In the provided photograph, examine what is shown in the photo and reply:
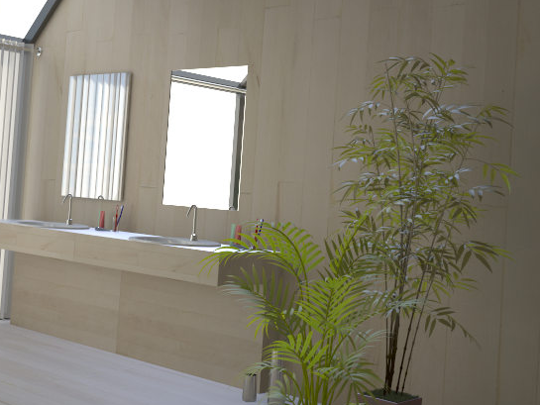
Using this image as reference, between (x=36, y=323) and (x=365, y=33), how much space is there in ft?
10.4

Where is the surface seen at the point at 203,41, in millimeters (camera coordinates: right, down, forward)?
(-414, -1008, 5419)

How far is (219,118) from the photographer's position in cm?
532

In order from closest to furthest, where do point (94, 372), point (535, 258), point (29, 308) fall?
point (535, 258) < point (94, 372) < point (29, 308)

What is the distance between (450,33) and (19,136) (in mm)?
3493

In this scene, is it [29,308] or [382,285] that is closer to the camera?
[382,285]

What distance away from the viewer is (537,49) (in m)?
4.08

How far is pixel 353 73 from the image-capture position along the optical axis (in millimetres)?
4707

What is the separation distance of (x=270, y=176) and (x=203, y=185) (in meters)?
0.54

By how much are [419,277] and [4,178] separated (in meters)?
3.36

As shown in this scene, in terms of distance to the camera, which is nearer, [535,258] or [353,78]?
[535,258]

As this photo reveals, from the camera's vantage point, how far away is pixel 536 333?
13.3 feet

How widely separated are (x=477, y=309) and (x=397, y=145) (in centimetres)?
96

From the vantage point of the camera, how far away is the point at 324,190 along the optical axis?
4.80 meters

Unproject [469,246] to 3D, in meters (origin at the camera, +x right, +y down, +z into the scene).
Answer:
(0.85, 0.18, 3.87)

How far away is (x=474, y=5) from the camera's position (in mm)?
4280

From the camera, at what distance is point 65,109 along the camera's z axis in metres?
6.29

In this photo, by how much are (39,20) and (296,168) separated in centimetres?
272

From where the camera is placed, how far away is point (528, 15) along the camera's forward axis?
4.11 meters

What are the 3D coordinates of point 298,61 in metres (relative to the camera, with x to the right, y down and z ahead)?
(0.16, -0.79, 4.94)

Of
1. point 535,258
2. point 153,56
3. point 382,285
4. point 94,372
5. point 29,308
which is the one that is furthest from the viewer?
point 29,308

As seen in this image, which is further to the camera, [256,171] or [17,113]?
[17,113]

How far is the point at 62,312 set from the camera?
6.00 m
